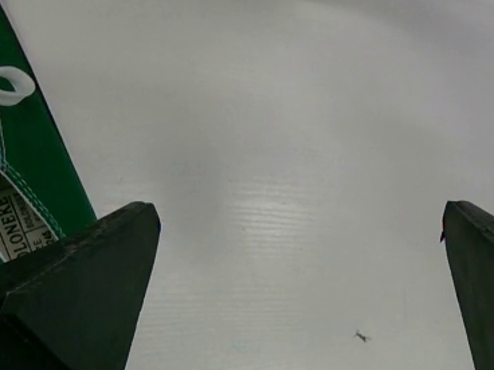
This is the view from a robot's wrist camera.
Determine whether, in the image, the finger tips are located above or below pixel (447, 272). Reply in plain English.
The finger tips appear above pixel (447, 272) in the image.
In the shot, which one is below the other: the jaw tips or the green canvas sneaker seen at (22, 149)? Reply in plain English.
In the shot, the jaw tips are below the green canvas sneaker seen at (22, 149).
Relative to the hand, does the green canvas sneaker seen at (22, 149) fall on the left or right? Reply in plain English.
To reach the green canvas sneaker seen at (22, 149), the hand has to go left.
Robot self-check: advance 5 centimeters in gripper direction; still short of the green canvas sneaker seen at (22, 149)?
Yes
